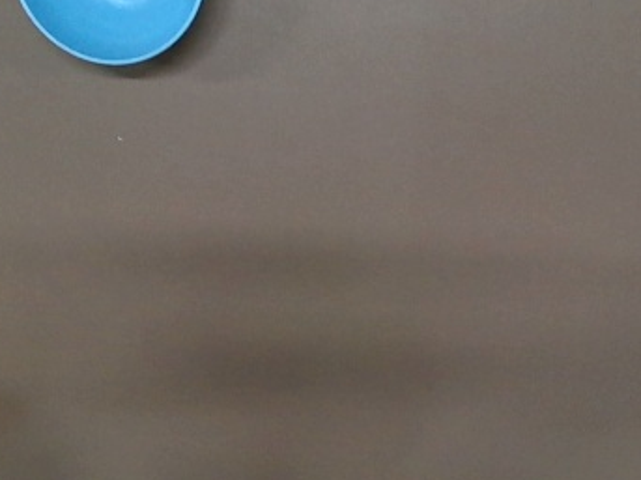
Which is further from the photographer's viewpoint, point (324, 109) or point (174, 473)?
point (174, 473)

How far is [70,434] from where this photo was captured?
643 millimetres

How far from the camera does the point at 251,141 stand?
22.96 inches

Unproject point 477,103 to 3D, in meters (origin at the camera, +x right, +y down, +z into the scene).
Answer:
(0.124, -0.107, 0.574)

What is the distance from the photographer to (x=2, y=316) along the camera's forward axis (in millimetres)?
619

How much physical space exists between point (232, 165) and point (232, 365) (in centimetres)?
17.3

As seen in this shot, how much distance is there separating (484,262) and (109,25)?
0.35 m

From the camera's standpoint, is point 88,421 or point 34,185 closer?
point 34,185

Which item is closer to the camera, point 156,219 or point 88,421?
point 156,219

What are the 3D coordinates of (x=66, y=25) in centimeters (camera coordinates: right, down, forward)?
(-18.2, -15.4, 53.0)

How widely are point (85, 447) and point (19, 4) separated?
1.232 ft

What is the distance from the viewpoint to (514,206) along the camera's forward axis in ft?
1.94

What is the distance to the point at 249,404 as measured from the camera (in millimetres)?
634

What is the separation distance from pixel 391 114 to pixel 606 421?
0.33 meters

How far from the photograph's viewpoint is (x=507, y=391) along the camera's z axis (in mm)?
629

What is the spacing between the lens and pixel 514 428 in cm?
63.6

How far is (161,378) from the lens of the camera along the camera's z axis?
0.63m

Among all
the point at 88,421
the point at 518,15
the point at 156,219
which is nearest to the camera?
the point at 518,15

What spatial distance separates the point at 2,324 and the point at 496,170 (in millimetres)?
435

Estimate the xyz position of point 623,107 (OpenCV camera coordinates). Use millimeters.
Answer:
(241, -105, 574)

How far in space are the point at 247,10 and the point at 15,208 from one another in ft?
0.81

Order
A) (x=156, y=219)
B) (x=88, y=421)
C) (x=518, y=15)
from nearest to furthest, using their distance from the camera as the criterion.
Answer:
(x=518, y=15)
(x=156, y=219)
(x=88, y=421)

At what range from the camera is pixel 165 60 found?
57.0 cm
